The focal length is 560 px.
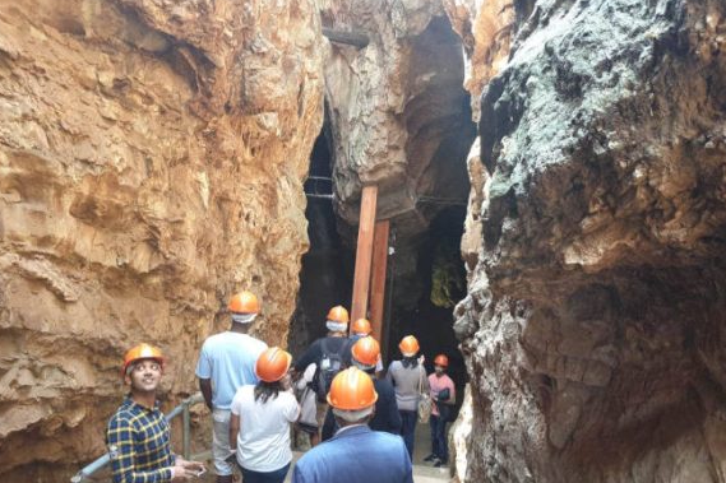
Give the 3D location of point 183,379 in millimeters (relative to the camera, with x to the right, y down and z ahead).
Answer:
(-1698, 1304, 5363)

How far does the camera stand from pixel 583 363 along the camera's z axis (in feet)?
9.15

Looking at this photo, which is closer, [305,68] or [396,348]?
[305,68]

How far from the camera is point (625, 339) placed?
2509mm

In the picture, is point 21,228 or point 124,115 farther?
point 124,115

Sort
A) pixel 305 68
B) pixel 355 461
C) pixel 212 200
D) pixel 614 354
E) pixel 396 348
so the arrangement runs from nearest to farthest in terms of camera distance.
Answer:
pixel 355 461 → pixel 614 354 → pixel 212 200 → pixel 305 68 → pixel 396 348

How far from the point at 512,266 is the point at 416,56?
983 centimetres

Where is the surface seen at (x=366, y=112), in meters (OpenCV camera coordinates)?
(0.08, -2.66, 11.72)

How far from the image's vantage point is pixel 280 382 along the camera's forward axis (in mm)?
3442

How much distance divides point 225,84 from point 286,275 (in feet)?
10.2

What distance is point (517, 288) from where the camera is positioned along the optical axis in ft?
8.88

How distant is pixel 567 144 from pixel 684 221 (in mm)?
490

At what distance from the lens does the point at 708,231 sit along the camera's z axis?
1918 mm

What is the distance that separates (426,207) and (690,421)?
1120 centimetres

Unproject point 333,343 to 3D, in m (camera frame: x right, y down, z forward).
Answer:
(-0.25, 0.86, 4.77)

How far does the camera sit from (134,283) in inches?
193

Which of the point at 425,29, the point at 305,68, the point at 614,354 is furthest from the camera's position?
the point at 425,29

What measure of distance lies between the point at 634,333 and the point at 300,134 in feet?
22.0

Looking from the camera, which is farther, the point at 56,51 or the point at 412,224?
the point at 412,224

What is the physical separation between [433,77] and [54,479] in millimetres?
10002

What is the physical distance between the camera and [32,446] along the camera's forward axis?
3.89 meters

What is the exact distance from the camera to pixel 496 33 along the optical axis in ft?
21.1

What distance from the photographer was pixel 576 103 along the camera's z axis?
7.04 ft
